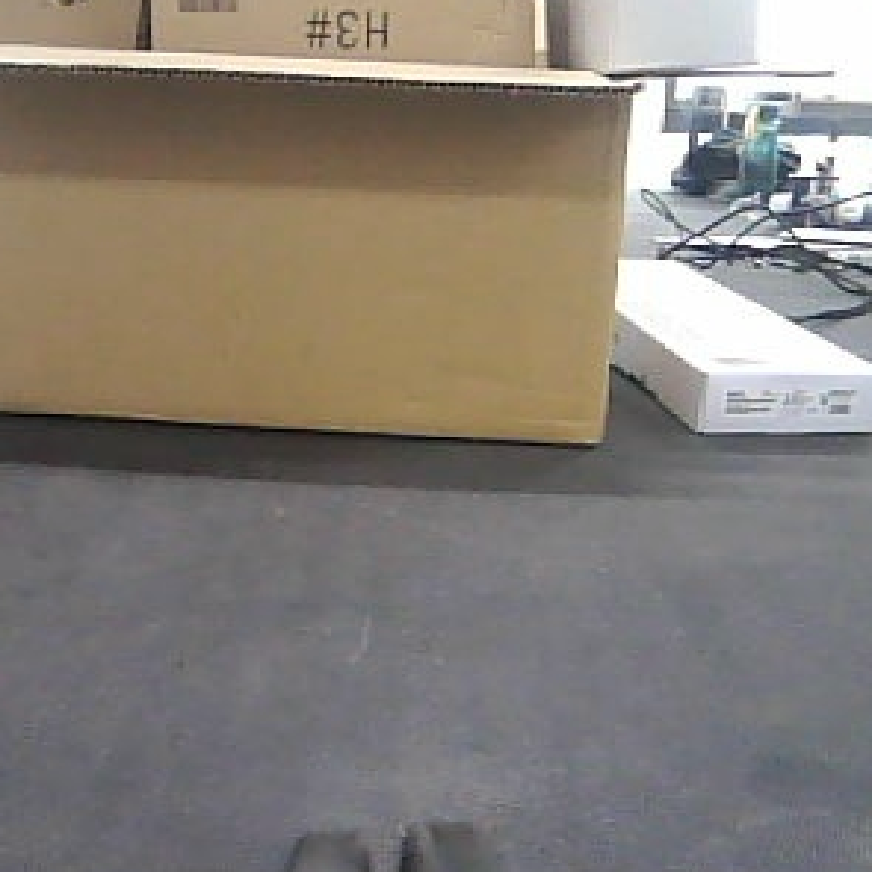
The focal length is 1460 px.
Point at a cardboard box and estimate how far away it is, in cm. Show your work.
Position in the image: (220, 4)
Edge pixels: (151, 4), (532, 12)
Size in the image = √((532 − 151)² + (12 − 4)²) = 381 px
Actual size ≈ 24.1 cm
Depth = focal length × actual size / size in the image = 1460 × 24.1 / 381 = 92.4 cm
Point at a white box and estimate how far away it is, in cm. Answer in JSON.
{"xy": [737, 373], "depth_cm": 103.7}
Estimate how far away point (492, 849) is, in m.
0.487
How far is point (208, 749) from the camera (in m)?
0.546
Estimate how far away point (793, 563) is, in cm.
78.1
